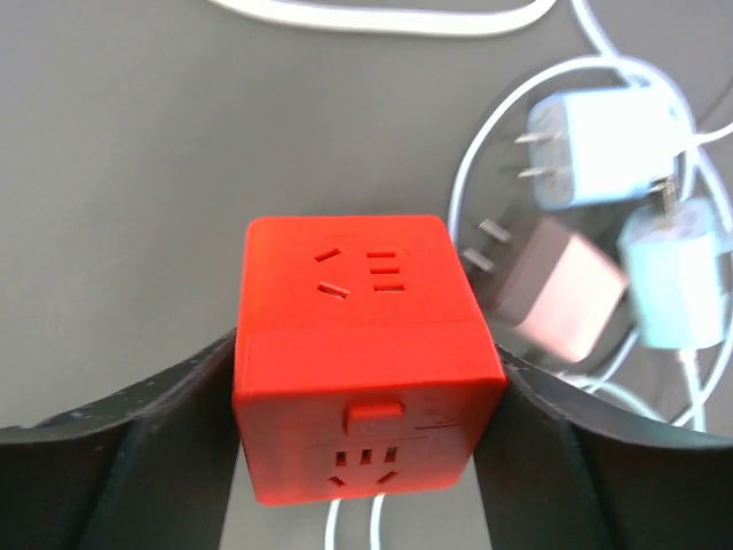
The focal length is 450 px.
Which direction should the plug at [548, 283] be nudged, right or left, to bring it sideways toward the teal charger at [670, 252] in the picture? Format: JSON
Answer: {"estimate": "right"}
If y counts upward from the bottom of the image, does min(y of the teal charger, y of the red cube socket) equal the y of the teal charger? Format: JSON
Answer: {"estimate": "no"}
Sweeping across the picture rightward, which of the red cube socket or the plug gets touched first? Format: JSON
Answer: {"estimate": "the red cube socket"}
When adding a border on one side to centre the teal charger, which side gets the border, left or right? Format: JSON
Answer: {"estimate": "right"}
If the camera faces along -z, as in OpenGL, which would have the smaller z coordinate, the red cube socket or the teal charger? Format: JSON
Answer: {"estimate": "the teal charger"}
